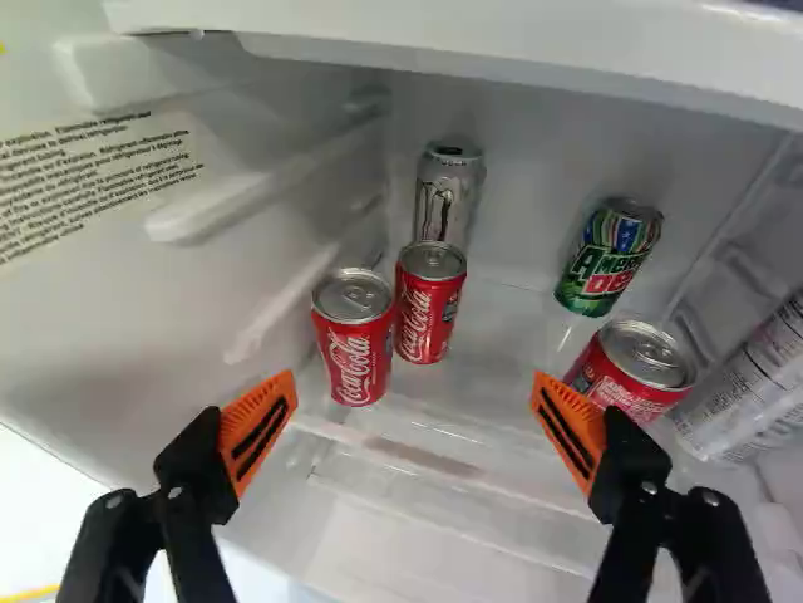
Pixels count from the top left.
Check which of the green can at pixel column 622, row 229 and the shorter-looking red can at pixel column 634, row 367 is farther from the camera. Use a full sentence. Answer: Looking at the green can at pixel column 622, row 229 and the shorter-looking red can at pixel column 634, row 367, the one further back is the green can.
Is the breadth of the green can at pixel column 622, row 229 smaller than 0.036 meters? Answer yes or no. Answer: no
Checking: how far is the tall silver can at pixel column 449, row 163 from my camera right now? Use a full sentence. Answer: The camera sees the tall silver can at pixel column 449, row 163 at a depth of 26.6 centimeters.
